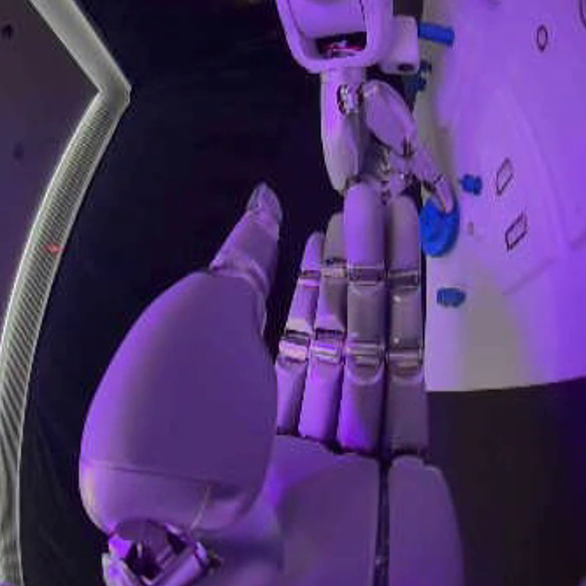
**checking depth order, point column 125, row 148 or point column 443, row 223 nearer the camera?**
point column 443, row 223

**checking depth order, point column 160, row 78 or point column 448, row 190 nearer the camera?**
point column 448, row 190

**checking depth order, point column 255, row 28 or point column 72, row 443 nearer the camera?**
point column 72, row 443

**What's the range from the camera to point column 258, row 155? [m] Number only.**
0.764

**Give an estimate of the distance between point column 448, row 190 and point column 125, row 148. [m] Number only.**
1.397

**how far apart point column 443, row 223 and point column 258, row 155
[m] Number only.**
0.680

